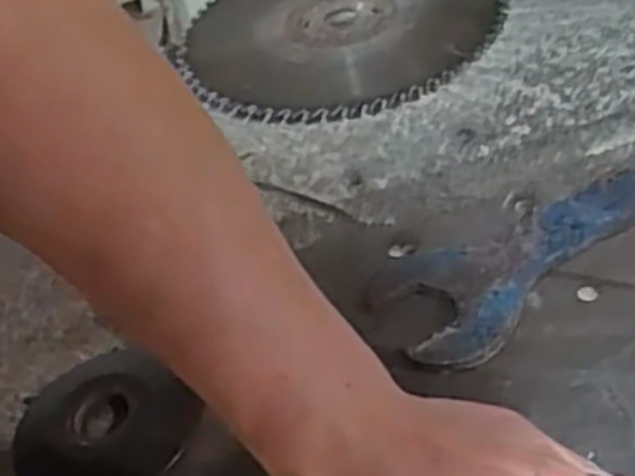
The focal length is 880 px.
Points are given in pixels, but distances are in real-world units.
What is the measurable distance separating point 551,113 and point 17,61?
478 millimetres

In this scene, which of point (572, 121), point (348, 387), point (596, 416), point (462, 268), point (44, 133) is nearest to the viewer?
point (44, 133)

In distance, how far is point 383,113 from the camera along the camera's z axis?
2.239 ft

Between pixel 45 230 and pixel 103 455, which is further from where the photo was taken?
pixel 103 455

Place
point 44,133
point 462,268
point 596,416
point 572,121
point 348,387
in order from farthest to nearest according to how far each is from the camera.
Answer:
point 572,121, point 462,268, point 596,416, point 348,387, point 44,133

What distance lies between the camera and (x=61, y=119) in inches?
10.62

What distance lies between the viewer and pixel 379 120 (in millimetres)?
677

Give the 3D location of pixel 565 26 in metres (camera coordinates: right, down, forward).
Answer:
(0.216, -0.185, 0.758)

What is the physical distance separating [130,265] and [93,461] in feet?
0.76

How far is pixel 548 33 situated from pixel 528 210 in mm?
239

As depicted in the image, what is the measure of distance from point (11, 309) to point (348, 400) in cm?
35.2

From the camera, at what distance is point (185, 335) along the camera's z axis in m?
0.29

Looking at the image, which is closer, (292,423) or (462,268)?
(292,423)

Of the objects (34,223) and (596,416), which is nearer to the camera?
(34,223)

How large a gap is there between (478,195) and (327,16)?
301mm

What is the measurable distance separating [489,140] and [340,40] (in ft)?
0.66

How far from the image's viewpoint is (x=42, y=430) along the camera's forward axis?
0.50m

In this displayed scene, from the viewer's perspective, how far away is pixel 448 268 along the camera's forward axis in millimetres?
534

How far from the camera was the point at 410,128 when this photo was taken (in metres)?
0.66

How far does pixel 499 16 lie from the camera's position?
0.78m

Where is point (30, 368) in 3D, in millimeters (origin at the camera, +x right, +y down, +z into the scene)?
(-172, 78, 537)

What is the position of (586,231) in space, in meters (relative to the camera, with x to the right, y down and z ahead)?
(0.169, -0.004, 0.547)

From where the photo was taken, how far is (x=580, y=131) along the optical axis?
2.099ft
